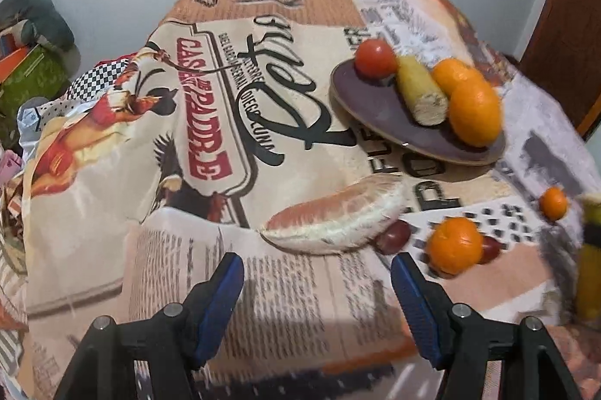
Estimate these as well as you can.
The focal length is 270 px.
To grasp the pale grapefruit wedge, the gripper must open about 3.8 centimetres.
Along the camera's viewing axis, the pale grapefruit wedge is 15.5 centimetres out.
